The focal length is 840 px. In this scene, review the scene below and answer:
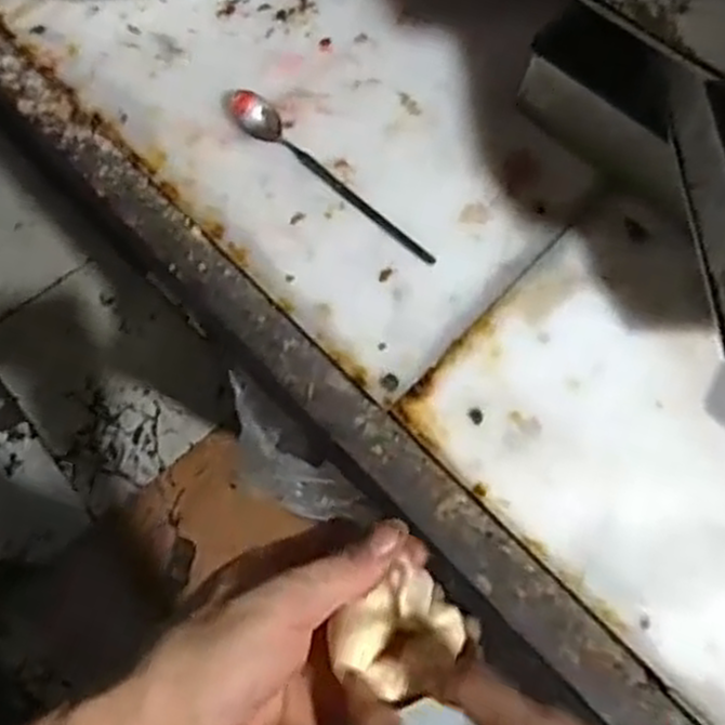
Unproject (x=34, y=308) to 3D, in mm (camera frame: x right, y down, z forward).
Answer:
(-569, -93, 1416)

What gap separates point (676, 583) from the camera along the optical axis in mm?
510

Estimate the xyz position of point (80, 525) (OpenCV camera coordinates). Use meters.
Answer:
(-0.440, 0.246, 1.334)

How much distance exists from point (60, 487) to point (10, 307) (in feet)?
1.060

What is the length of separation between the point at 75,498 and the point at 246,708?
1111mm

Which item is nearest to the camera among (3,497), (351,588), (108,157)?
(351,588)

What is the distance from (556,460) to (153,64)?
0.390 metres

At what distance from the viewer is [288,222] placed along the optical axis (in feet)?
1.827

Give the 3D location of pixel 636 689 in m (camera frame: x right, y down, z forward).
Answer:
(0.145, 0.170, 0.509)

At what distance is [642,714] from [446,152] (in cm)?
35.0

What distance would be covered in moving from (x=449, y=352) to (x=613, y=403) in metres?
0.101

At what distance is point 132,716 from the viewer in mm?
305

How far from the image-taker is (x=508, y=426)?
533 mm

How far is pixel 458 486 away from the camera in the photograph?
53.3cm

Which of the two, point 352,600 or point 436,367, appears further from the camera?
point 436,367

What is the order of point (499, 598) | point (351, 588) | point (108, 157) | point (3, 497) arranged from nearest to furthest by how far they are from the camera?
point (351, 588) → point (499, 598) → point (108, 157) → point (3, 497)

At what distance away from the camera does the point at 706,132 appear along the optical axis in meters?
0.467

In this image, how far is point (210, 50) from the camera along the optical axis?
1.960ft

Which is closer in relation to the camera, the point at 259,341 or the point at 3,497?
the point at 259,341

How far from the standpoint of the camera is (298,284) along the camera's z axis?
545 mm

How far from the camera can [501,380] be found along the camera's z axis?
0.542m
